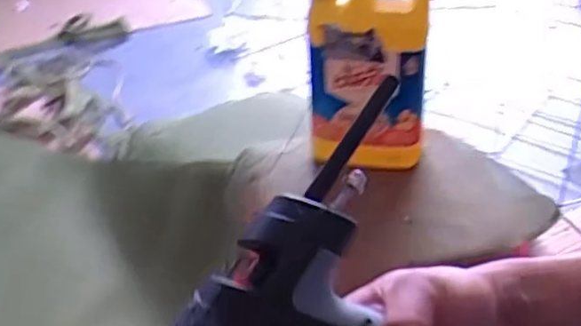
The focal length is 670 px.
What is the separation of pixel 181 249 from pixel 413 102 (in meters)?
0.565

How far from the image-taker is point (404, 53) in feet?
2.456

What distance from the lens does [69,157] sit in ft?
5.440

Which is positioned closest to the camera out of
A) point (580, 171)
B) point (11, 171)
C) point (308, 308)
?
point (308, 308)

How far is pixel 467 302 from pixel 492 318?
0.024 meters

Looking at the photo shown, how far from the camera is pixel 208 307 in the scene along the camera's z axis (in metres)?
0.341

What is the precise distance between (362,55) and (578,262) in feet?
1.294

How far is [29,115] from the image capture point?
192.2 centimetres

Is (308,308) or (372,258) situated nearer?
(308,308)

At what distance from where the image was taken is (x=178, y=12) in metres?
2.842

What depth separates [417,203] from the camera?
0.933m

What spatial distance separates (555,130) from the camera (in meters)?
1.706

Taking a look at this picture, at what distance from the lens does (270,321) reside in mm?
345

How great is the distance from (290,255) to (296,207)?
26 mm

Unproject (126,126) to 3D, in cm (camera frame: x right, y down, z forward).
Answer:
(-45.3, -10.1, 190.2)

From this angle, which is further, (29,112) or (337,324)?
(29,112)

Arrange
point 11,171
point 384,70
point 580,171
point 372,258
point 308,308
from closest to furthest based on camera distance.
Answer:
point 308,308
point 384,70
point 372,258
point 580,171
point 11,171

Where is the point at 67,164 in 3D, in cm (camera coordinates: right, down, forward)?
(-52.9, 0.4, 164.5)

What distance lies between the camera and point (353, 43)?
2.474 feet

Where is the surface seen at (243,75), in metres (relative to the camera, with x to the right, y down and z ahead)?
(-0.145, -0.276, 2.123)

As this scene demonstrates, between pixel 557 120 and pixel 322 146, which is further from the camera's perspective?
pixel 557 120

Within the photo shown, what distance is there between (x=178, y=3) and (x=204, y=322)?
8.508 ft

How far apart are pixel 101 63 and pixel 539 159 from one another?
53.77 inches
